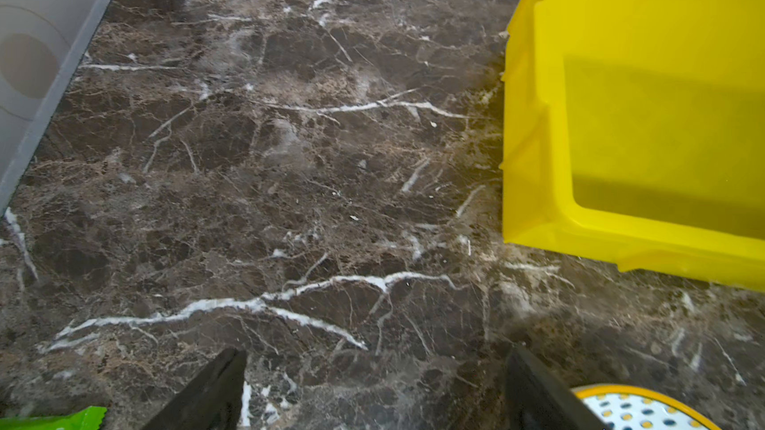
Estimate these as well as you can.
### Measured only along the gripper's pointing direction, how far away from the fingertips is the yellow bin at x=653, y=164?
20.8 cm

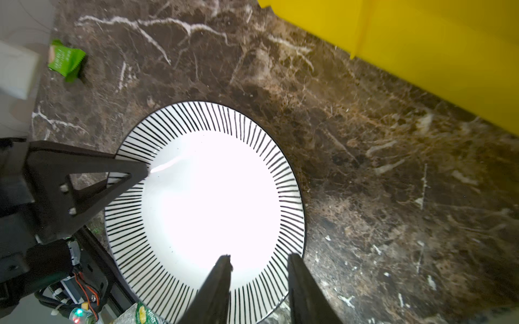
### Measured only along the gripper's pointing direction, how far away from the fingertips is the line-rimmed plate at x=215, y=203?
9.4 cm

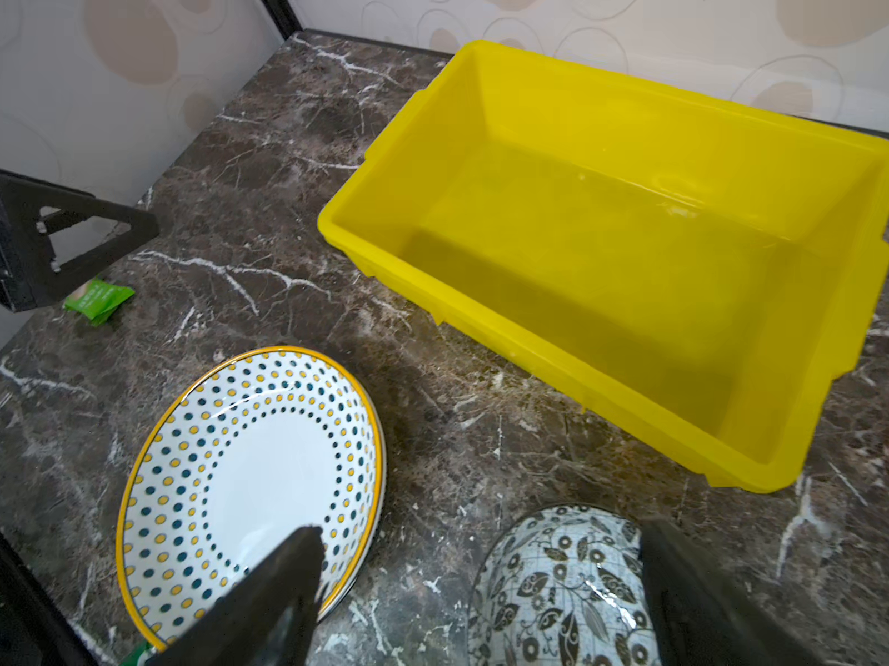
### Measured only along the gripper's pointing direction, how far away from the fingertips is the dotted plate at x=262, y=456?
18.0 cm

